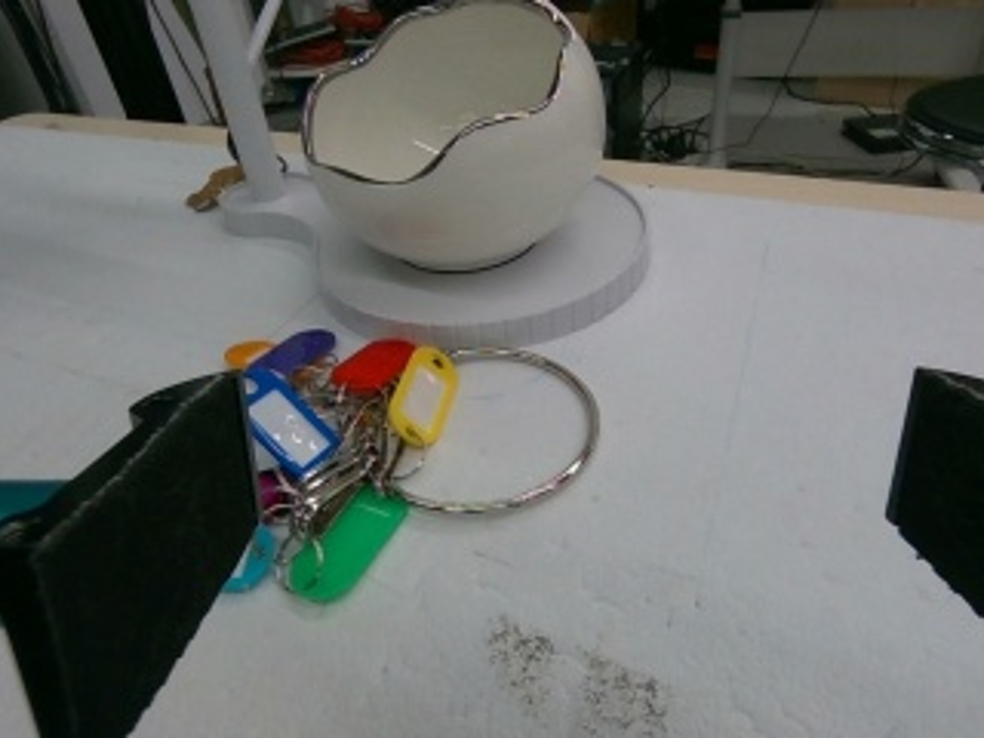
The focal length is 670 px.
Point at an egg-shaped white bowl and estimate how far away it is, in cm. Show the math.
Pixel: (450, 170)
Endpoints: (346, 221), (582, 44)
Apparent size = sqrt((582 - 346)^2 + (221 - 44)^2) = 295 px
Physical size ≈ 12.0 cm
Depth = focal length * physical size / apparent size = 670 * 12.0 / 295 = 27.3 cm
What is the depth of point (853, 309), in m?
0.288
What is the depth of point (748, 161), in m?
1.955
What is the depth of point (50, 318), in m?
0.334
